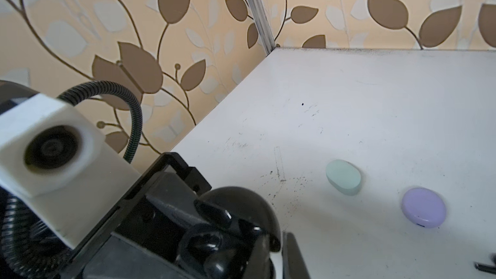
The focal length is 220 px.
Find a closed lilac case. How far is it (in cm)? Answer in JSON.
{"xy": [424, 207], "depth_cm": 28.7}
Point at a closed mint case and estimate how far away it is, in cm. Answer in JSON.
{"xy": [344, 178], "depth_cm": 34.5}
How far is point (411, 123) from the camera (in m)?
0.404
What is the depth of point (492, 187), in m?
0.293
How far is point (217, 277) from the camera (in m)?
0.096
